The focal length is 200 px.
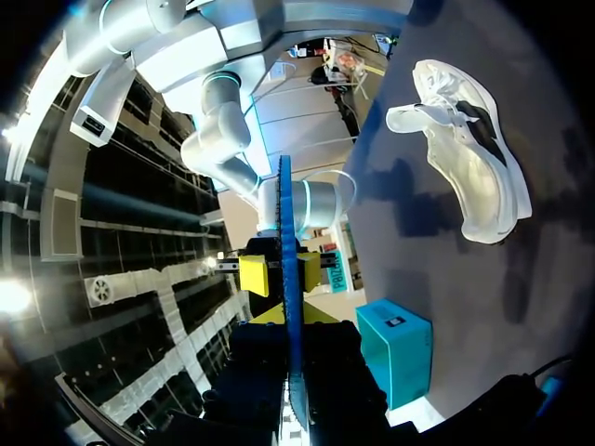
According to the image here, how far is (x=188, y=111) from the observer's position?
52.7 centimetres

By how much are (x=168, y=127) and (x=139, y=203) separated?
2552 millimetres

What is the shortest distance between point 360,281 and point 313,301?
0.914 m

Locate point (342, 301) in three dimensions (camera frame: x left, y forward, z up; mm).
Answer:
(-638, 2503, -1008)

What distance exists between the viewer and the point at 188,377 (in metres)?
3.471

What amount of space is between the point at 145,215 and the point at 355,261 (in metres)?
4.637

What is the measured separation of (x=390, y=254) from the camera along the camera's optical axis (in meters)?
0.632

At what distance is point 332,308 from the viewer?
2509 mm

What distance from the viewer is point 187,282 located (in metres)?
4.687

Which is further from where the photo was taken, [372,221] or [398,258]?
[372,221]

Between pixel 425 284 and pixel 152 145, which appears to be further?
pixel 152 145

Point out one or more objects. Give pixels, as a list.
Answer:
- insole (285, 241)

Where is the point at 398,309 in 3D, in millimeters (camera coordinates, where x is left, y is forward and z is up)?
(-358, 577, -287)

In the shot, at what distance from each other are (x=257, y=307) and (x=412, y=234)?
0.445 meters

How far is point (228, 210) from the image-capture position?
226.4 centimetres

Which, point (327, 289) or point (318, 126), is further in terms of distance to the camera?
point (318, 126)

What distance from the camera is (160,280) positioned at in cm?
371.5

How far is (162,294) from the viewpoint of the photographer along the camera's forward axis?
3.682m
